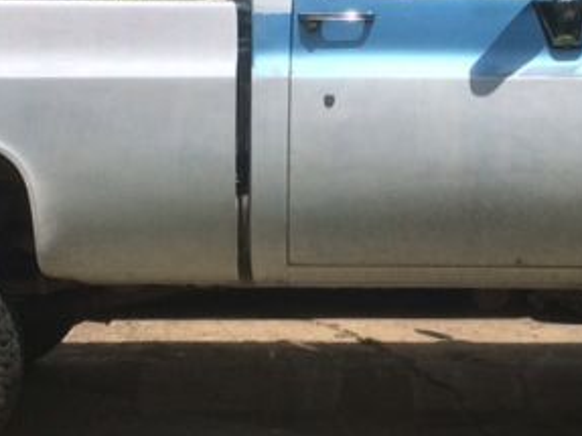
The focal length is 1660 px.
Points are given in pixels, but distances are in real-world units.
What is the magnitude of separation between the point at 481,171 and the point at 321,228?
1.74ft

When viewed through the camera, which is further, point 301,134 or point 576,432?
point 576,432

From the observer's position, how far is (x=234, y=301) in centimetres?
598

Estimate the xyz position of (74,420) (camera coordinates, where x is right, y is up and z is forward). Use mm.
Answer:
(-827, -772, 6419)

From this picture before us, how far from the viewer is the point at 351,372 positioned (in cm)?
705

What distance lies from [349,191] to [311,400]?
169 centimetres

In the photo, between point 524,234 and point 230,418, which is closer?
point 524,234

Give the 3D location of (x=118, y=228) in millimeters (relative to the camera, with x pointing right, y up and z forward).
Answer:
(-539, -31, 5225)

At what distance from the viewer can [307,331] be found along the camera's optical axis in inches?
304

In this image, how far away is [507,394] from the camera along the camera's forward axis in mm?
6732

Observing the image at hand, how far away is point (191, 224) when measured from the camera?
522 centimetres

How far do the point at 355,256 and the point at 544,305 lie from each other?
3.12 feet

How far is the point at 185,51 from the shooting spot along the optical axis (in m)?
5.16

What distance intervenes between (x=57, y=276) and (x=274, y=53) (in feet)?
3.34

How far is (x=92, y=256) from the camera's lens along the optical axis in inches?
208

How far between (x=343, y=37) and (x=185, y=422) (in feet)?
6.16

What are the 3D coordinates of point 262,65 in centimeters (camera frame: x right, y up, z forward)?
(-9, 47, 513)

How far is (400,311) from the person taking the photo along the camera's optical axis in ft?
19.1

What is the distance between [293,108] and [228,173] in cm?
29

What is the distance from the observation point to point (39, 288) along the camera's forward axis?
5.64 metres
